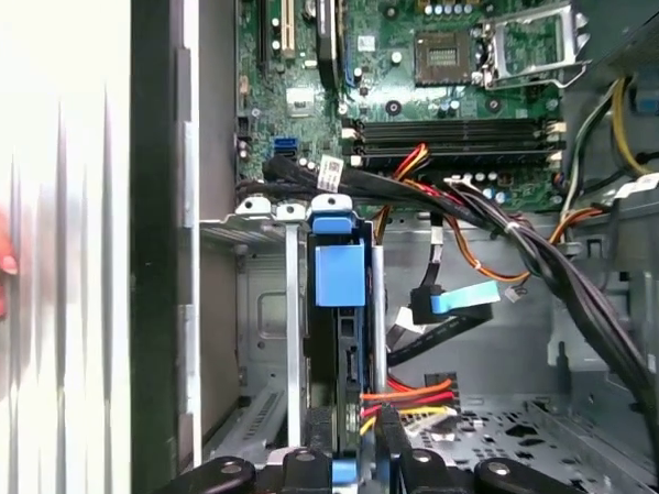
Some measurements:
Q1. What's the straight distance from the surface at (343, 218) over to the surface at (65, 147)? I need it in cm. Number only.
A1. 29.2

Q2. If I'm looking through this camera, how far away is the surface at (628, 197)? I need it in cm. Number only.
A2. 24.6

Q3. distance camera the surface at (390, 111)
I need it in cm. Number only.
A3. 32.9

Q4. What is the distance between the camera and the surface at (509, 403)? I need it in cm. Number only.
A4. 32.9

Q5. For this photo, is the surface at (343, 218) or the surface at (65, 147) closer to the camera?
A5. surface at (343, 218)

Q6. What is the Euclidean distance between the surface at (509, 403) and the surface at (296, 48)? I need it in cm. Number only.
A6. 31.5

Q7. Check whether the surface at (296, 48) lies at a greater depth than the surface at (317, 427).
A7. Yes.

